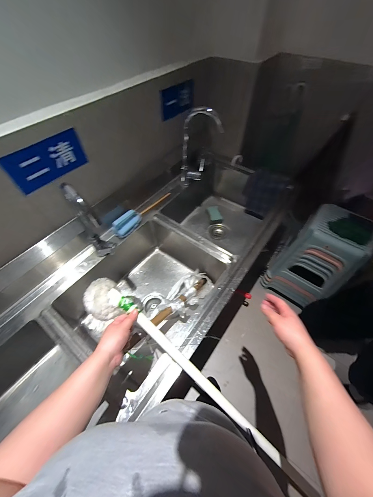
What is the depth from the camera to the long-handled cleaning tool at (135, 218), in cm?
89.1
